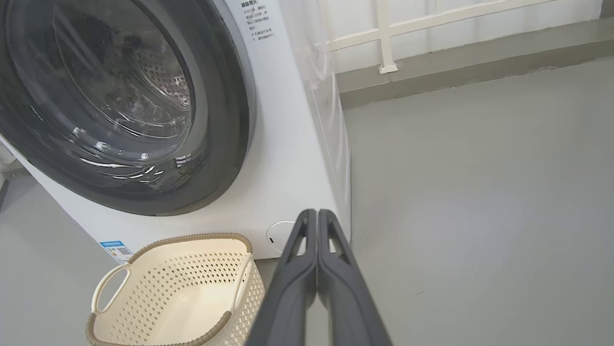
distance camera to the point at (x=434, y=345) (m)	0.427
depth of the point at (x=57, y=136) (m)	0.498
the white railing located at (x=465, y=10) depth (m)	1.014
